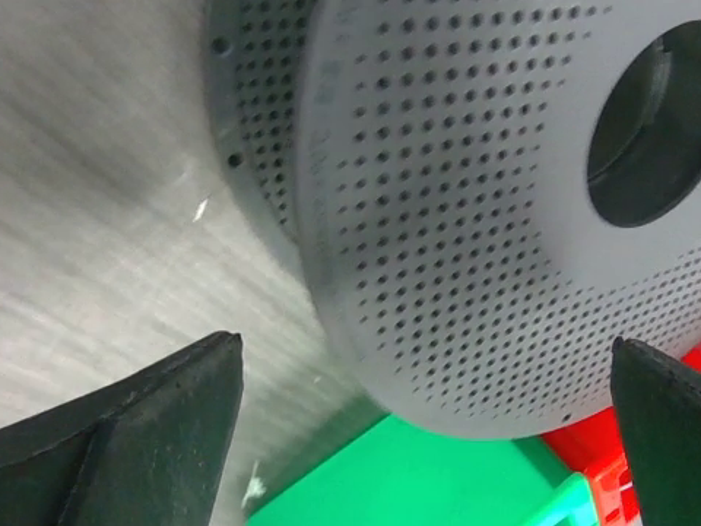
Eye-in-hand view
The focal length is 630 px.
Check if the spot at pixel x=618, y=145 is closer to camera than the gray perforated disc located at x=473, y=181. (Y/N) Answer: N
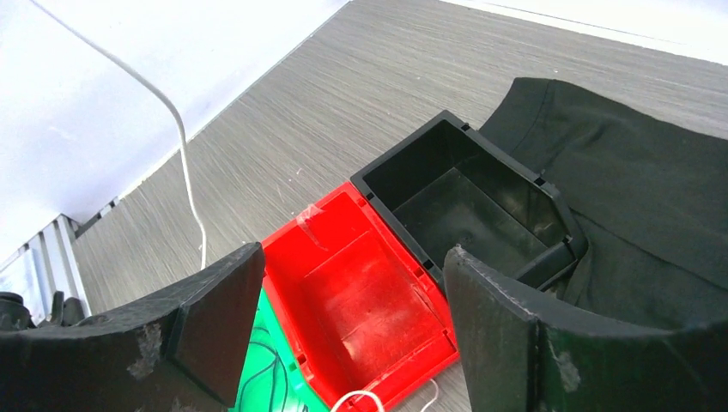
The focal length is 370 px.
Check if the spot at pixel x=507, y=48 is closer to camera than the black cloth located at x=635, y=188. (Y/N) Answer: N
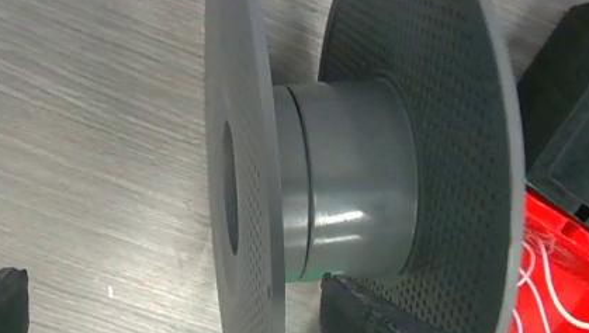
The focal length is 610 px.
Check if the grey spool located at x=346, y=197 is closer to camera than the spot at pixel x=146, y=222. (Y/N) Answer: Y
